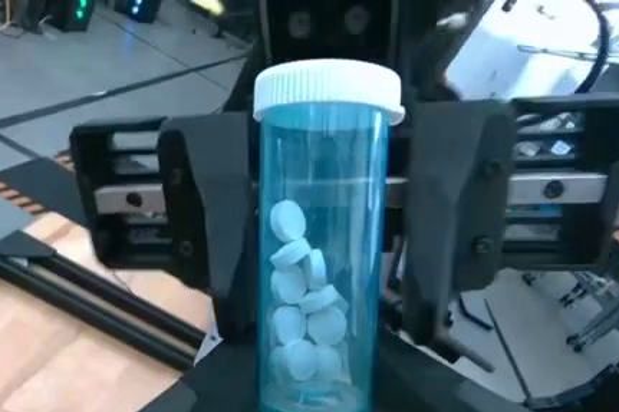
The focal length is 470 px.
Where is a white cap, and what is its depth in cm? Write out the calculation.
Pixel: (313, 79)
Opposite edges: (254, 89), (401, 92)
Size in the image = √((401 - 254)² + (92 - 89)²) = 147 px
Physical size ≈ 2.9 cm
Distance from the camera = focal length × physical size / size in the image = 470 × 2.9 / 147 = 9.3 cm
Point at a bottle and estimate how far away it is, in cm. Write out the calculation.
Pixel: (329, 108)
Opposite edges: (259, 244), (381, 244)
Size in the image = 381 - 259 = 122 px
Physical size ≈ 2.4 cm
Distance from the camera = focal length × physical size / size in the image = 470 × 2.4 / 122 = 9.2 cm
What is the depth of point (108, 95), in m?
3.626
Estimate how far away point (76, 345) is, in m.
0.560
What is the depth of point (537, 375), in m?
3.322
